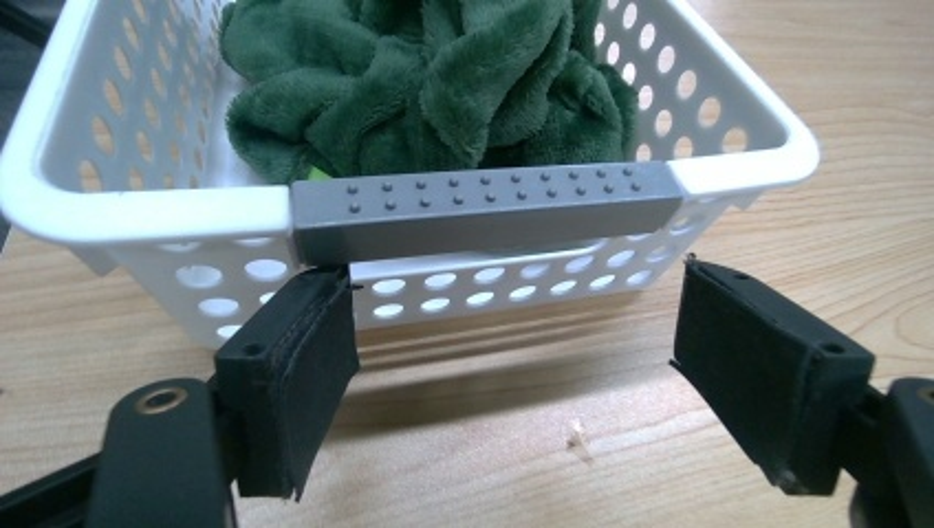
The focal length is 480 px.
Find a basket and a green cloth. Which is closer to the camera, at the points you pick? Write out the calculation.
Basket: at (133, 207), depth ≈ 8.1 cm
Green cloth: at (430, 75), depth ≈ 13.6 cm
Depths: 8.1 < 13.6
Closer to the camera: basket
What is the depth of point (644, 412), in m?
0.151
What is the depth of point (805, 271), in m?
0.197
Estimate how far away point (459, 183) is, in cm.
9.2
